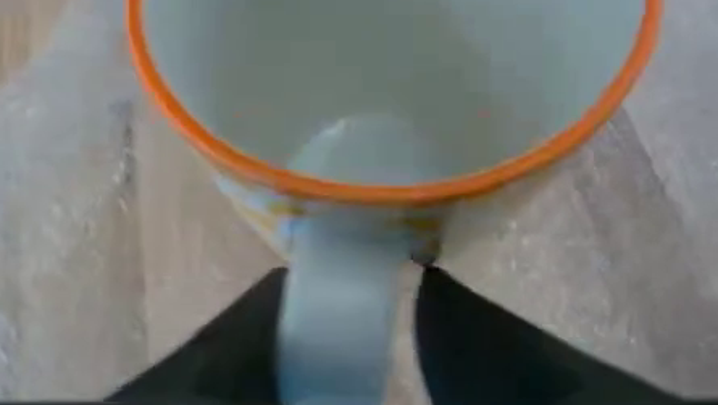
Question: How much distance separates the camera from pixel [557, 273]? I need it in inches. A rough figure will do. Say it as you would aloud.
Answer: seven inches

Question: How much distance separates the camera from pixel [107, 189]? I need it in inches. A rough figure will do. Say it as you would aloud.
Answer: seven inches

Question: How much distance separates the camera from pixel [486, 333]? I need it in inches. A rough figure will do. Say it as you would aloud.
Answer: three inches

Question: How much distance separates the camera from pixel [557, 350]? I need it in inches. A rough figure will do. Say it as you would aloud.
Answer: three inches

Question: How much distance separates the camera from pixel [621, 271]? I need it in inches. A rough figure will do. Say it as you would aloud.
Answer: seven inches

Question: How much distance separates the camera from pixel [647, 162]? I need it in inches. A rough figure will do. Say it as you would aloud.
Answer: seven inches

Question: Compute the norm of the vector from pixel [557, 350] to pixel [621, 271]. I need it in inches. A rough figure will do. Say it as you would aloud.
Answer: four inches

